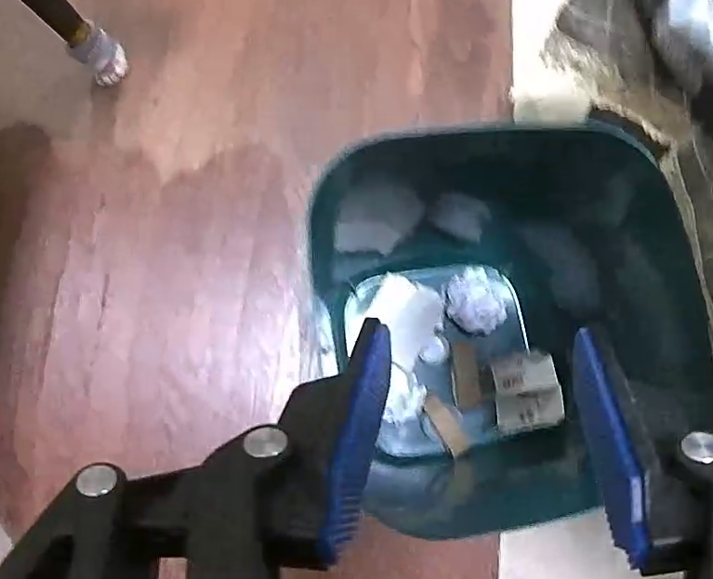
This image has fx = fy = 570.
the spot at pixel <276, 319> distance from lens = 58cm
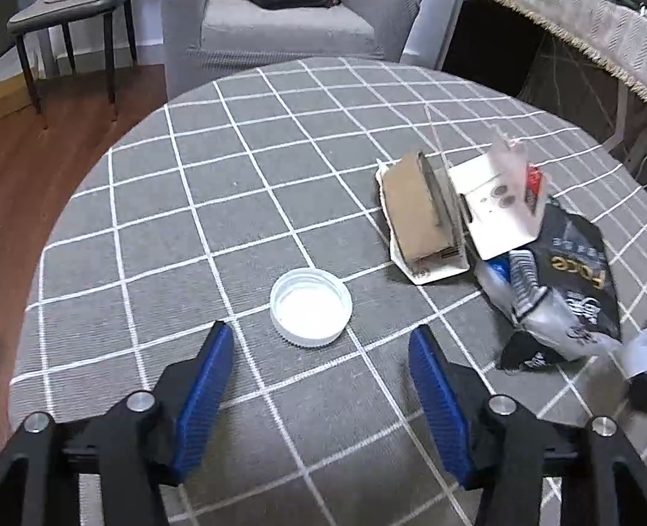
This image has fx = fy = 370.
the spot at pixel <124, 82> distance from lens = 122cm
